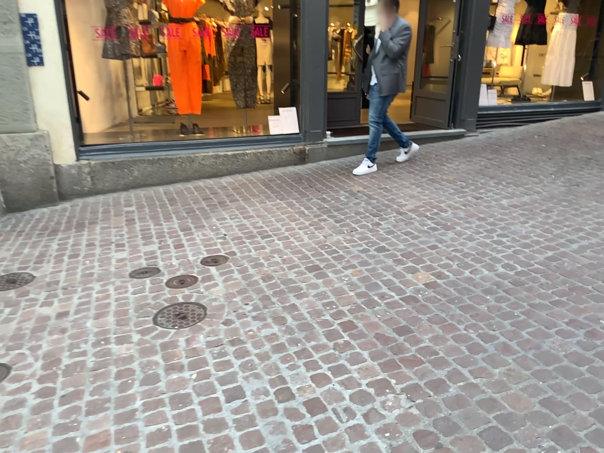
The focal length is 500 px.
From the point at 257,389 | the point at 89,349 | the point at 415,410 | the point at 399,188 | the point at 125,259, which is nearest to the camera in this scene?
the point at 415,410

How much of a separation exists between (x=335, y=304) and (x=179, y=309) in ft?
2.89

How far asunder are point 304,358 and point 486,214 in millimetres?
2292

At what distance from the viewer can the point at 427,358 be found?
226 cm

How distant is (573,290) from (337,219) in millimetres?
1833

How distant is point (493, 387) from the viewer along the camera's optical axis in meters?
2.05

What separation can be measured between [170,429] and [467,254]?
2.19 m

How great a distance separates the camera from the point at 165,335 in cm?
258

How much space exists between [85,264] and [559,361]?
2977 mm

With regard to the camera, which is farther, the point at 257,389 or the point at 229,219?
the point at 229,219

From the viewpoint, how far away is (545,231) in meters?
3.54

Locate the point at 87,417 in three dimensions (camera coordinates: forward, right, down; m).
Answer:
(2.01, -0.84, 0.77)

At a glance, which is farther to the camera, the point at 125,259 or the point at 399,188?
the point at 399,188

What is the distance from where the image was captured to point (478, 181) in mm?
4742

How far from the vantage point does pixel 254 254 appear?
352cm

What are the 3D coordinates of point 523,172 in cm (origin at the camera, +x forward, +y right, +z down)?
(493, 224, -54)

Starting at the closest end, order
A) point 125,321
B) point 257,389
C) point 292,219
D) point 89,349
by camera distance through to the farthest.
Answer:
point 257,389 → point 89,349 → point 125,321 → point 292,219

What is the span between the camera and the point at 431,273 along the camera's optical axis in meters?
3.06

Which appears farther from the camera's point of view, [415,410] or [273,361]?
[273,361]

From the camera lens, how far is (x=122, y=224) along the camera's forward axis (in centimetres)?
428

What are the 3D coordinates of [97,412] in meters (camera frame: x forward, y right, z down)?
(2.04, -0.82, 0.76)

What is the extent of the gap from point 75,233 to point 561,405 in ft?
11.9

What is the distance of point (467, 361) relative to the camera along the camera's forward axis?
222 centimetres
